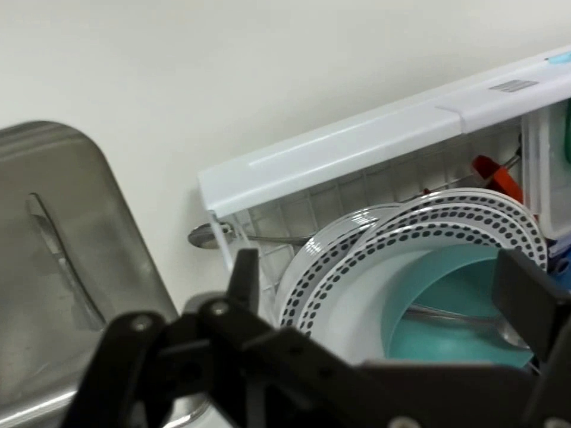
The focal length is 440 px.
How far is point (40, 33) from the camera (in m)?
0.361
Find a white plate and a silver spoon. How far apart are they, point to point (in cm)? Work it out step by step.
White plate: at (328, 247), depth ≈ 45.4 cm
Silver spoon: at (201, 238), depth ≈ 44.8 cm
Difference across the image ≈ 13.1 cm
Depth difference = 45.4 - 44.8 = 0.6 cm
Straight-line distance = √(difference across the image² + depth difference²) = √(13.1² + 0.6²) = 13.1 cm
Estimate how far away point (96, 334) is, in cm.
63.8
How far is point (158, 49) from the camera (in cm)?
38.9
